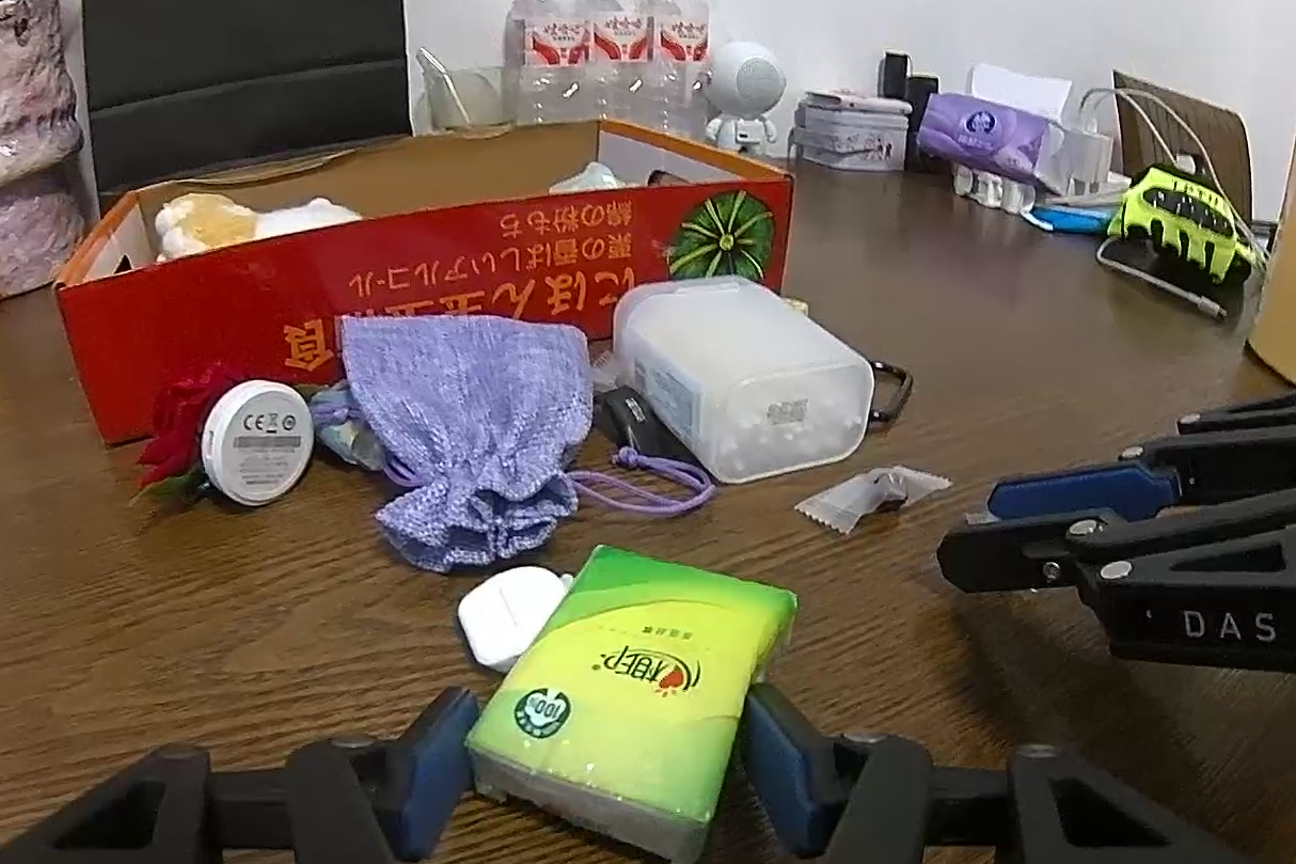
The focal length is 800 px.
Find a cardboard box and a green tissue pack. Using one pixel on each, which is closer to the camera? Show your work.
Cardboard box: at (464, 228), depth ≈ 30.0 cm
Green tissue pack: at (613, 724), depth ≈ 14.3 cm
Comparison: 14.3 < 30.0
Closer: green tissue pack
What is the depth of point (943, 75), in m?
0.843
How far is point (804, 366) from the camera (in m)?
0.253
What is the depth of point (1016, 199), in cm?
66.0
